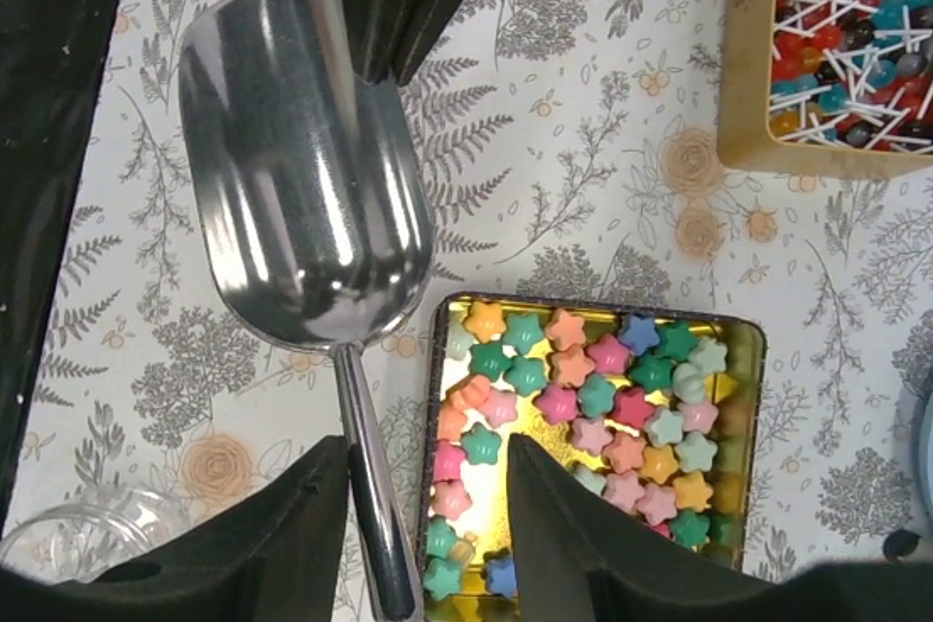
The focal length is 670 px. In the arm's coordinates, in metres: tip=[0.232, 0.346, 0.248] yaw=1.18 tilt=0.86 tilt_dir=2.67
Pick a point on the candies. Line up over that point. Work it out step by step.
Candies: pixel (603, 400)
Going straight down, the gripper lands at: (396, 393)
Offset right in the image ~ 0.114 m
Offset up in the image ~ -0.003 m
Image right, in the arm's axes = (cos(yaw), sin(yaw)) = (cos(1.18), sin(1.18)) = (0.381, 0.925)
Image up, in the arm's axes = (-sin(yaw), cos(yaw)) = (-0.925, 0.381)
Move = offset right * image right + offset up * image up = 0.114 * (0.381, 0.925) + (-0.003) * (-0.925, 0.381) = (0.046, 0.104) m
Target = tip + move = (0.232, 0.346) + (0.046, 0.104) = (0.278, 0.450) m
Distance to move = sqrt(0.046**2 + 0.104**2) = 0.114 m
Lined up already (within 0.02 m)? 0.114 >= 0.02, so no
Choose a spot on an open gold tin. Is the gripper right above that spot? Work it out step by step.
Open gold tin: pixel (736, 349)
Going straight down, the gripper lands at: (396, 393)
Offset right in the image ~ 0.186 m
Offset up in the image ~ 0.026 m
Image right, in the arm's axes = (cos(yaw), sin(yaw)) = (cos(1.18), sin(1.18)) = (0.381, 0.925)
Image up, in the arm's axes = (-sin(yaw), cos(yaw)) = (-0.925, 0.381)
Move = offset right * image right + offset up * image up = 0.186 * (0.381, 0.925) + 0.026 * (-0.925, 0.381) = (0.047, 0.182) m
Target = tip + move = (0.232, 0.346) + (0.047, 0.182) = (0.279, 0.528) m
Distance to move = sqrt(0.047**2 + 0.182**2) = 0.188 m
Lined up (within 0.02 m)? 0.188 >= 0.02, so no
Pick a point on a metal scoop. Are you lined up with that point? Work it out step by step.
Metal scoop: pixel (299, 189)
Going straight down, the gripper lands at: (396, 393)
Offset right in the image ~ -0.029 m
Offset up in the image ~ 0.060 m
Image right, in the arm's axes = (cos(yaw), sin(yaw)) = (cos(1.18), sin(1.18)) = (0.381, 0.925)
Image up, in the arm's axes = (-sin(yaw), cos(yaw)) = (-0.925, 0.381)
Move = offset right * image right + offset up * image up = -0.029 * (0.381, 0.925) + 0.060 * (-0.925, 0.381) = (-0.067, -0.004) m
Target = tip + move = (0.232, 0.346) + (-0.067, -0.004) = (0.165, 0.342) m
Distance to move = sqrt((-0.067)**2 + (-0.004)**2) = 0.067 m
Lined up (within 0.02 m)? 0.067 >= 0.02, so no
